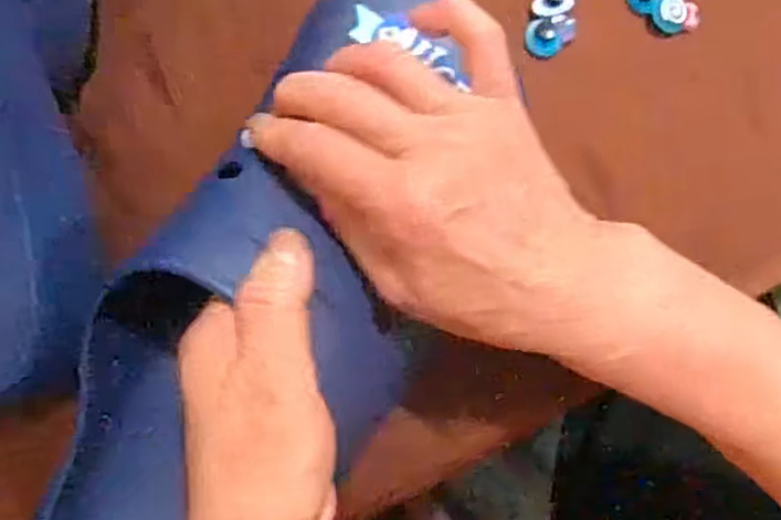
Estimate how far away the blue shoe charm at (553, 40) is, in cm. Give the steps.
Opposite edges: (523, 35), (576, 35)
Actual size ~ 2.6 cm
Size in the image = 576 - 523 = 53 px
Focal length ~ 760 px
Distance from the camera = focal length * actual size / size in the image = 760 * 2.6 / 53 = 37.3 cm
